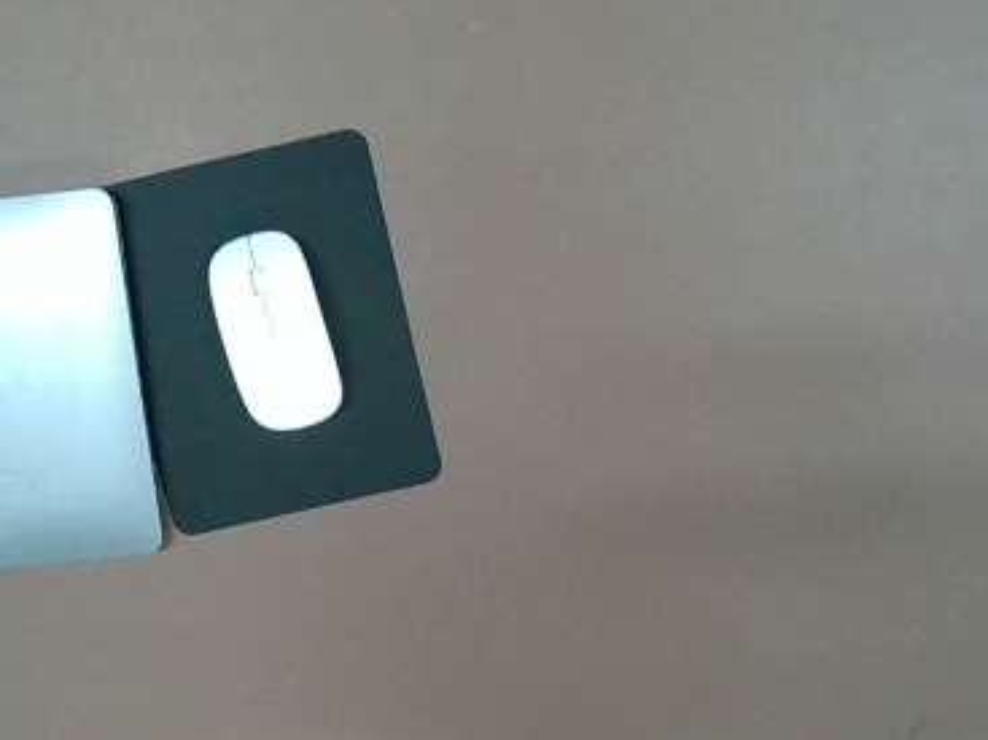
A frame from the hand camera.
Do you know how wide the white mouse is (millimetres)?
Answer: Approximately 58 mm.
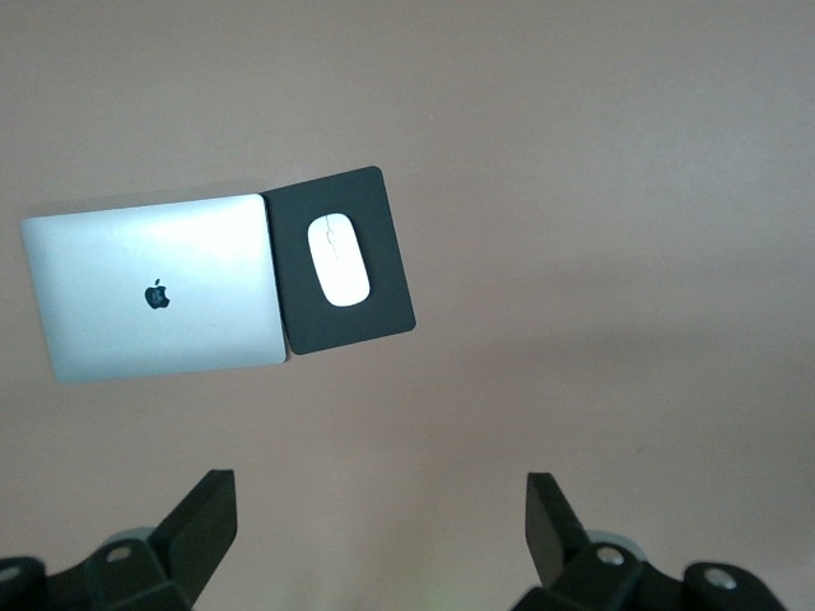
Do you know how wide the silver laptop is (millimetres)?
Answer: Approximately 208 mm.
